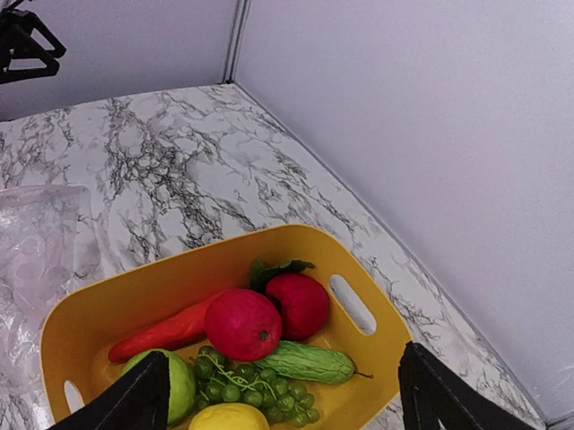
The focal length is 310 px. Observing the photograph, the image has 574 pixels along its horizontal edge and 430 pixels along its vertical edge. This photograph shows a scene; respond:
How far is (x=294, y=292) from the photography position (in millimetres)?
325

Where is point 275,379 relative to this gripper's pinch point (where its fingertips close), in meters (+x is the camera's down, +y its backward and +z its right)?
(0.120, -0.194, -0.005)

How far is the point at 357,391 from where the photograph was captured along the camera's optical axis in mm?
308

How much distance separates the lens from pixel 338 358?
31.3 cm

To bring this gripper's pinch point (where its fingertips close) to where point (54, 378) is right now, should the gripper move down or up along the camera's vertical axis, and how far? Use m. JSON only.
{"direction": "down", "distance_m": 0.082}

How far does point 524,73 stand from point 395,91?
0.227 metres

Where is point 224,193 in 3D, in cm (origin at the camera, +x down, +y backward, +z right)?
(-3.3, -51.7, -9.2)

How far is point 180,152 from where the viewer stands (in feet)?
1.852

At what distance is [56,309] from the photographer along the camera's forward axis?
0.663 ft

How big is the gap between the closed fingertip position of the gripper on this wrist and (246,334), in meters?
0.182

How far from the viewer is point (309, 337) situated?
329mm

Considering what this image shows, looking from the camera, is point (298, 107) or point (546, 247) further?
point (298, 107)

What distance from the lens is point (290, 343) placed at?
1.040ft

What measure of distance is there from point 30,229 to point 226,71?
0.729 meters

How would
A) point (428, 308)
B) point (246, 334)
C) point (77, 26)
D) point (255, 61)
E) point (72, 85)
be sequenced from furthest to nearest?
point (255, 61)
point (72, 85)
point (77, 26)
point (428, 308)
point (246, 334)

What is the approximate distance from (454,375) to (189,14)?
35.56 inches

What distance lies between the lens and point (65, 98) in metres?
0.638

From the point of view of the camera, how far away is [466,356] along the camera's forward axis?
389mm

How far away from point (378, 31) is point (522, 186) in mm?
356

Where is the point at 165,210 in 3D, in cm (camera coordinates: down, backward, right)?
(-0.4, -45.9, -17.7)

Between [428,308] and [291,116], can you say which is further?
[291,116]

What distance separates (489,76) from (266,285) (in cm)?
42.3

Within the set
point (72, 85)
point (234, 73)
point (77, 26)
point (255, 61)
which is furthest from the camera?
point (234, 73)

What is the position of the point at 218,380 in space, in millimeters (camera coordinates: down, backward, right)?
(168, -275, -61)

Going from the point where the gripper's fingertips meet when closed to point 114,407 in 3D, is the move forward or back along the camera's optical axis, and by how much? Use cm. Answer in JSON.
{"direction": "back", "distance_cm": 3.5}

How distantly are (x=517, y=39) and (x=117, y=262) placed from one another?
2.065 feet

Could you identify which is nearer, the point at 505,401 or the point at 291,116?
the point at 505,401
